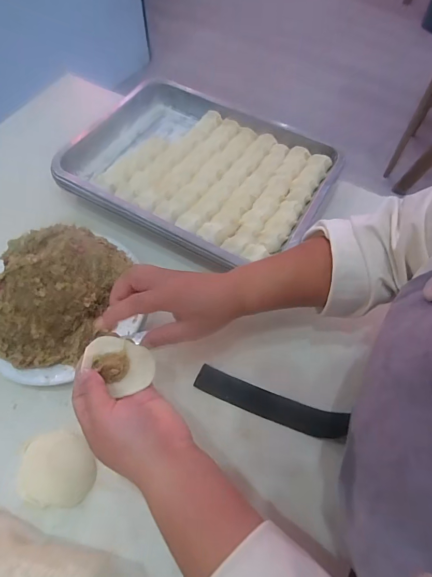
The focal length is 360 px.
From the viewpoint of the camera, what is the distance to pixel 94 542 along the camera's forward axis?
1.163ft

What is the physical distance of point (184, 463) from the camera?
10.71 inches

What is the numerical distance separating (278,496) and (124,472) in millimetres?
196

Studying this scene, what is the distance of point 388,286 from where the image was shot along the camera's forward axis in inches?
13.75

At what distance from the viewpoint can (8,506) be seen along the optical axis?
36.3cm

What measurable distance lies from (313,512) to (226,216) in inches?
14.78

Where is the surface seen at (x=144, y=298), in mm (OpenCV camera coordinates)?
(-66, 9, 332)

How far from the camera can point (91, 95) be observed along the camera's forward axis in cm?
69.2

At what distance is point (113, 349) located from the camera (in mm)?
329

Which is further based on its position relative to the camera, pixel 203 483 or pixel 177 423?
pixel 177 423

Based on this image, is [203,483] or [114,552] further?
[114,552]

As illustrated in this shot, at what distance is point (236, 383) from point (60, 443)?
0.677 feet

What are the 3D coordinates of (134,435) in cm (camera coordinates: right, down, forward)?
(-6.3, 11.4, 27.6)

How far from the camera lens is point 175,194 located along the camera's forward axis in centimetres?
52.3

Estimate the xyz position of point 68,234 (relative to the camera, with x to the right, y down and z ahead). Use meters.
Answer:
(-0.189, -0.069, 0.454)

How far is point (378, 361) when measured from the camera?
0.881 ft

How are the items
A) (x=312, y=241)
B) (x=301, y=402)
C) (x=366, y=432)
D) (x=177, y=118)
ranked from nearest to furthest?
(x=366, y=432) < (x=312, y=241) < (x=301, y=402) < (x=177, y=118)

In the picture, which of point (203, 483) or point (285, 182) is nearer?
point (203, 483)

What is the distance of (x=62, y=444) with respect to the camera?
379mm

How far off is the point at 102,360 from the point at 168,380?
0.13 m

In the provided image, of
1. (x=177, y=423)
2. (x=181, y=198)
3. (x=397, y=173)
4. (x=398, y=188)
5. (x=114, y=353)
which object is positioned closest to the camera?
(x=177, y=423)

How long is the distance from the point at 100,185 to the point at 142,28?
186.9cm

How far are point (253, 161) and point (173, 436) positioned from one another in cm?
43.2
